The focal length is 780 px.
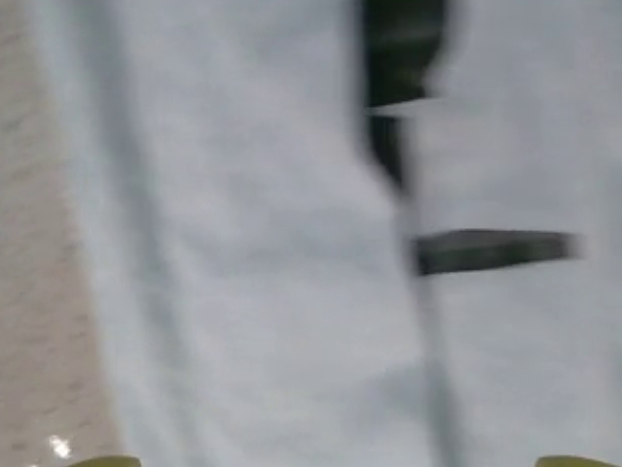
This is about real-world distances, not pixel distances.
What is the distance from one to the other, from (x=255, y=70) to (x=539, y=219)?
0.08 m

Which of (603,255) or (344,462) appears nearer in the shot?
(603,255)

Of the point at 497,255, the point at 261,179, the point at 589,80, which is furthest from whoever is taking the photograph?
the point at 261,179

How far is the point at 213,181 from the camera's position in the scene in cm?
22.5

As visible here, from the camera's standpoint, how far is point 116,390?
10.49 inches

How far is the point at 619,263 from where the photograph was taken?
17.6 cm

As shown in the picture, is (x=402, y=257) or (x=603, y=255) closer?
(x=603, y=255)

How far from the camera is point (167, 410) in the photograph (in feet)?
0.84

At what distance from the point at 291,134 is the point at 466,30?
0.180ft

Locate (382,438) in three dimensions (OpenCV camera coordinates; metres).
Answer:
(0.020, 0.057, 0.219)

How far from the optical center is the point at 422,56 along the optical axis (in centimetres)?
18.5

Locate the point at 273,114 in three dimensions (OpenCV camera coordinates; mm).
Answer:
(-10, -32, 210)

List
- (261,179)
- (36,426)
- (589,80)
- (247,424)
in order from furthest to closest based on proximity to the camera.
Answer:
(36,426) > (247,424) > (261,179) > (589,80)

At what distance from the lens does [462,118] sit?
185mm

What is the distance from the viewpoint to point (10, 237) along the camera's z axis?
0.897ft

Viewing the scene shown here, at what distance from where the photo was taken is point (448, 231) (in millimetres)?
194

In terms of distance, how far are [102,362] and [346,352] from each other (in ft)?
0.31

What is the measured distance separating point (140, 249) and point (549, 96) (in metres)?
0.13

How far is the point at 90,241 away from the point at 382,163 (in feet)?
0.35

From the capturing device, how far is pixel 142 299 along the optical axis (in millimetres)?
250

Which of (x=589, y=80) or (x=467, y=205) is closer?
(x=589, y=80)

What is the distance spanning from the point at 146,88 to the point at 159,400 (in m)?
0.10

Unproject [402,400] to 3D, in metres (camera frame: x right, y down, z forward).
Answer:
(0.025, 0.045, 0.213)
